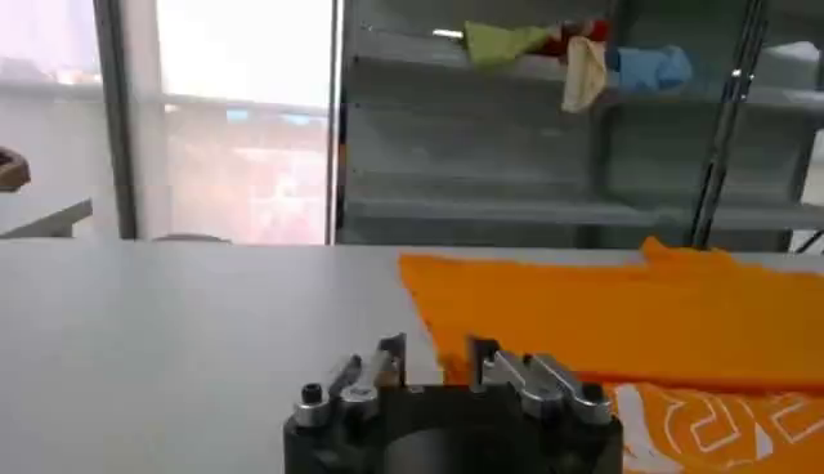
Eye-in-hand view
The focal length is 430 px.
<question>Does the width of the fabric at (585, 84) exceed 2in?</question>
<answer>yep</answer>
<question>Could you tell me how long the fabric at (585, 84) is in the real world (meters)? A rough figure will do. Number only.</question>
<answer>0.16</answer>
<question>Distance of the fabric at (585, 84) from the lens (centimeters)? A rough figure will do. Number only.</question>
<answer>105</answer>
